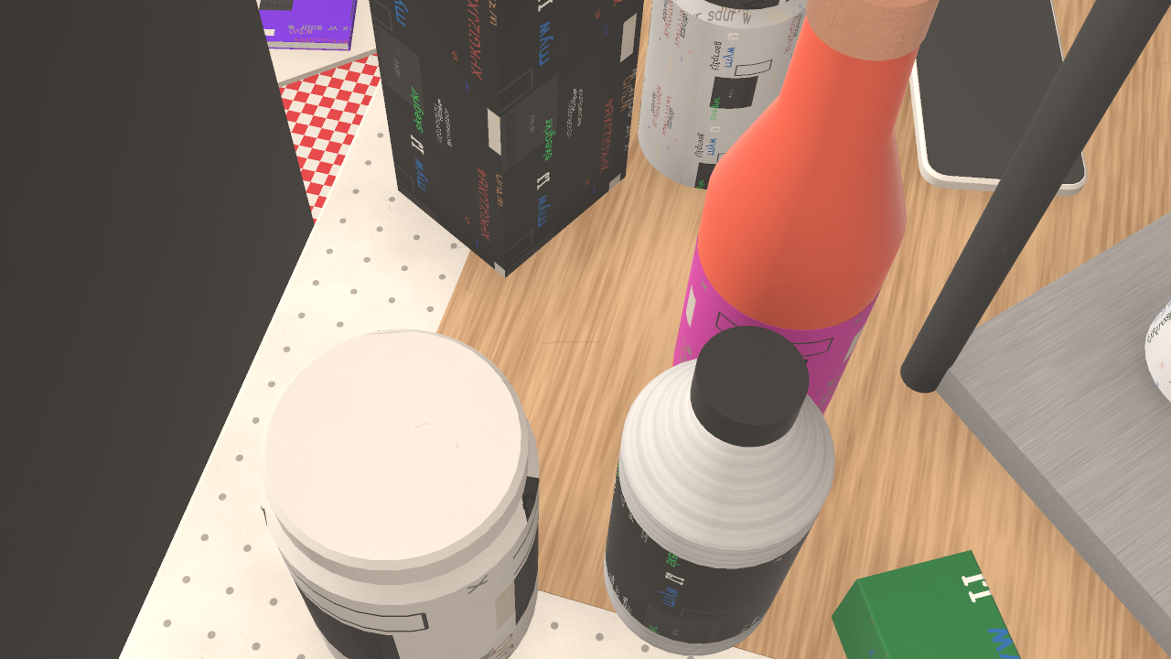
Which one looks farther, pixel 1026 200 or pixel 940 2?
pixel 940 2

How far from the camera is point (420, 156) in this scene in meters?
0.49

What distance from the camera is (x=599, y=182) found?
51.9 centimetres

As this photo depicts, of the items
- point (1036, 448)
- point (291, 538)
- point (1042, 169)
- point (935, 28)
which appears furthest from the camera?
point (935, 28)

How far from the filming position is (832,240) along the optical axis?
333 mm

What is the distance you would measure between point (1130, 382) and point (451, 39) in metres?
0.29

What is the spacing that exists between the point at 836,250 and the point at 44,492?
2.021ft

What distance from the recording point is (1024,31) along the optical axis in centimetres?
58.3

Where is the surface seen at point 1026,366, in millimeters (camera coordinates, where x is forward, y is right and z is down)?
(474, 174, 15)

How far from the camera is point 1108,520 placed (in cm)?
44.1

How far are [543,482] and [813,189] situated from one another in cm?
18.3

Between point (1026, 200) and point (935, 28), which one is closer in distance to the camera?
point (1026, 200)

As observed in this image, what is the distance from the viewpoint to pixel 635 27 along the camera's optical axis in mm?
455

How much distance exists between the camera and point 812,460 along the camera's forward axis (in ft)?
1.11

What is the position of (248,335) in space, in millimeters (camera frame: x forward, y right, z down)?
(1059, -297, 5)

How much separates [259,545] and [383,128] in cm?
20.3

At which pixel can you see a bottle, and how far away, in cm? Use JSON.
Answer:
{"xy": [811, 193], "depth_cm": 32.5}

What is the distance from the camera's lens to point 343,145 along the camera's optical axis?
5.543 feet
